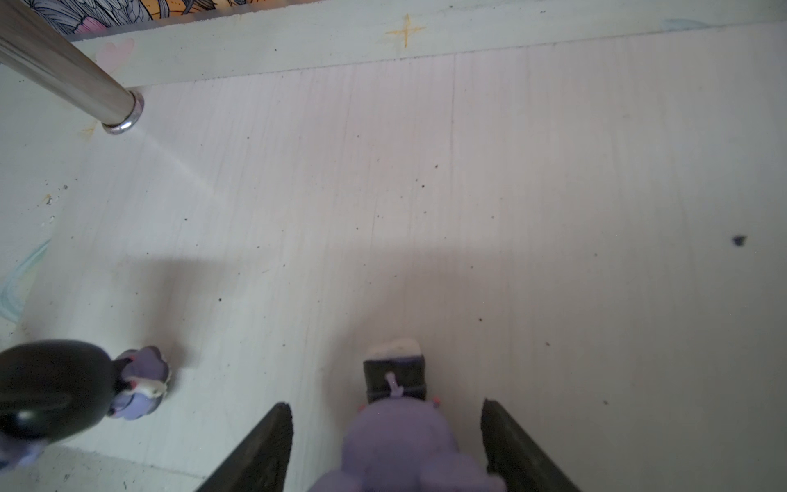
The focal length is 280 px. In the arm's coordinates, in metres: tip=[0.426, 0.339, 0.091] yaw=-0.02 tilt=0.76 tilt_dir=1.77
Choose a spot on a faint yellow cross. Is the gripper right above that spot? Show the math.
Faint yellow cross: at (408, 29)
Going straight down, the gripper lands at: (390, 408)
Offset right in the image ≈ 0.006 m
Offset up in the image ≈ 0.271 m
Image right, in the arm's axes = (cos(yaw), sin(yaw)) = (cos(-0.02), sin(-0.02)) = (1.000, -0.020)
Image up, in the arm's axes = (-sin(yaw), cos(yaw)) = (0.020, 1.000)
Move = offset right × image right + offset up × image up = 0.006 × (1.000, -0.020) + 0.271 × (0.020, 1.000) = (0.011, 0.271) m
Target = tip + move = (0.426, 0.339) + (0.011, 0.271) = (0.437, 0.610) m
Distance to move = √(0.011² + 0.271²) = 0.271 m
Lined up (within 0.02 m)? 0.271 ≥ 0.02, so no
